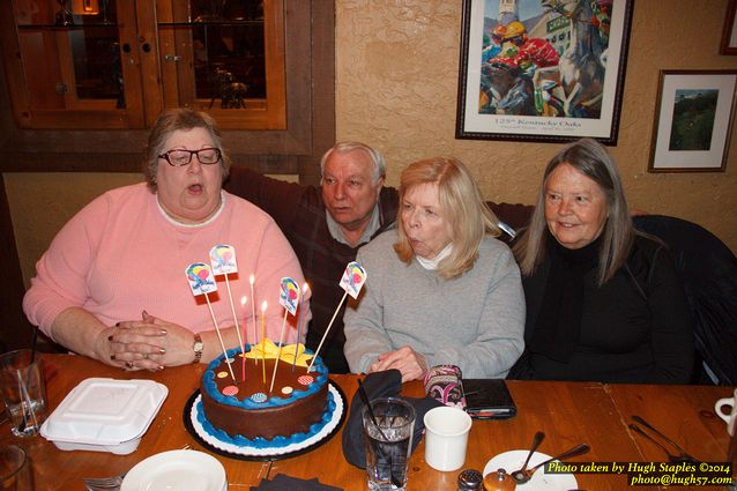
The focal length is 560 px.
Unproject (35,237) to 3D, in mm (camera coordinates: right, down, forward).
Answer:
(-1977, -48, 3303)

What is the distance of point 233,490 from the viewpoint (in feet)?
3.98

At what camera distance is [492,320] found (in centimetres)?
191

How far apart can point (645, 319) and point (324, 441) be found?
132 centimetres

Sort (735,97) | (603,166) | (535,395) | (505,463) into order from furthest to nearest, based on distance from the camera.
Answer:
(735,97), (603,166), (535,395), (505,463)

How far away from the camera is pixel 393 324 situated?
2018mm

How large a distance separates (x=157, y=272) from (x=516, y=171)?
73.7 inches

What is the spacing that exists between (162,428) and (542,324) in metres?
1.36

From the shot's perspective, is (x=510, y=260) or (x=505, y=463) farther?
(x=510, y=260)

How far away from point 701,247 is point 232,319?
5.90 ft

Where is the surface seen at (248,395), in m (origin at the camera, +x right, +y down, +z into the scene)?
(-0.29, 0.36, 1.35)

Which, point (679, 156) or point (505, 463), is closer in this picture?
point (505, 463)

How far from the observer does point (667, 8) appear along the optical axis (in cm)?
268

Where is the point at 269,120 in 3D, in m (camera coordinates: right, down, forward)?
(-0.53, -0.67, 2.99)

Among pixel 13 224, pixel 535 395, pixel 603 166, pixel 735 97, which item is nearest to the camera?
pixel 535 395

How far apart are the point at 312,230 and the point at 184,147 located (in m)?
0.74

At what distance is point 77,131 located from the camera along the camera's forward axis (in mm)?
3078

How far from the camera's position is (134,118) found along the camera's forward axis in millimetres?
3051

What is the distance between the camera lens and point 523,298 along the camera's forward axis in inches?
78.9

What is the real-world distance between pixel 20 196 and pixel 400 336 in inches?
100

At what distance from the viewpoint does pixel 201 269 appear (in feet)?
5.06

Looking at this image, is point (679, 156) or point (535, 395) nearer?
point (535, 395)

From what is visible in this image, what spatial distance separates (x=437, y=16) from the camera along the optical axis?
108 inches
